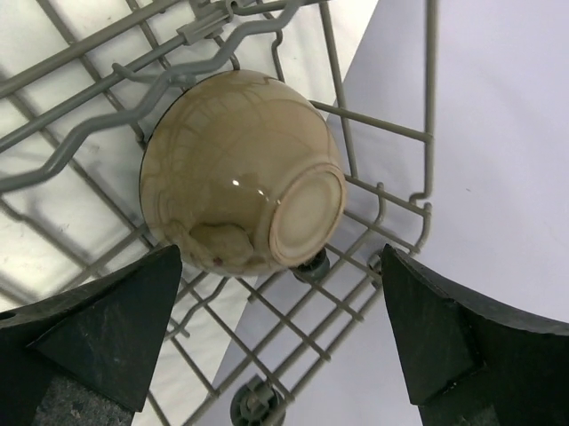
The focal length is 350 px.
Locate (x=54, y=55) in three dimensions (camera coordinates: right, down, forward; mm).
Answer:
(-89, -59, 130)

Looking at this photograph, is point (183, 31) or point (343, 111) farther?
point (343, 111)

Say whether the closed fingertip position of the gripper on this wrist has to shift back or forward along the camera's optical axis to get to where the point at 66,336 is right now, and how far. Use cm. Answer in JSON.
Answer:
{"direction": "back", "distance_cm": 7.4}

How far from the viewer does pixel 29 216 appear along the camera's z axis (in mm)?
148

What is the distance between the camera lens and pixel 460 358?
7.8 cm

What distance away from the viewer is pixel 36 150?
13.9 centimetres

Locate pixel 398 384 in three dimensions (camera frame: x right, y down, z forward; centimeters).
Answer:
(7.4, 11.9, 23.8)

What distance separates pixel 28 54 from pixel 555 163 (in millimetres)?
258

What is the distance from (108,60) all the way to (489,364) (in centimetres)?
16.5

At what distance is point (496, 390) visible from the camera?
0.065 m

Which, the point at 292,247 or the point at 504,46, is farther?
the point at 504,46

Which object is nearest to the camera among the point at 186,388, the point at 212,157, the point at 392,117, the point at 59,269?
the point at 212,157

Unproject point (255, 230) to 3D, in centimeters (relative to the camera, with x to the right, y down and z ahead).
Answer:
(-1.5, 0.8, 14.9)

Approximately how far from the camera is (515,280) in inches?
8.02

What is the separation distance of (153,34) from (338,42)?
4.98 inches

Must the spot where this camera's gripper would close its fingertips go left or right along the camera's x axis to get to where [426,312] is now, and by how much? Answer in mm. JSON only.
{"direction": "right", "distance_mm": 44}

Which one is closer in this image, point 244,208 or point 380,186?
point 244,208

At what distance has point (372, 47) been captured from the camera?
0.254m

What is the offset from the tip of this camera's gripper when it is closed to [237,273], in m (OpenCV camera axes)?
(-0.021, 0.012, 0.023)

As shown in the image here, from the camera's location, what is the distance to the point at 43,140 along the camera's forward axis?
13.9 centimetres

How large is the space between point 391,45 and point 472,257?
16.1cm

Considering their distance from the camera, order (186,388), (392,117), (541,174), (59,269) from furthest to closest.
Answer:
(186,388), (392,117), (541,174), (59,269)

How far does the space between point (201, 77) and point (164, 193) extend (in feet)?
0.209

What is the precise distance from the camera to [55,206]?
153 millimetres

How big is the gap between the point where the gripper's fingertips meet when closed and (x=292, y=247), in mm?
20

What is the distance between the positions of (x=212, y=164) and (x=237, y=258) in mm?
45

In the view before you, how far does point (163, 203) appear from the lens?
0.152 m
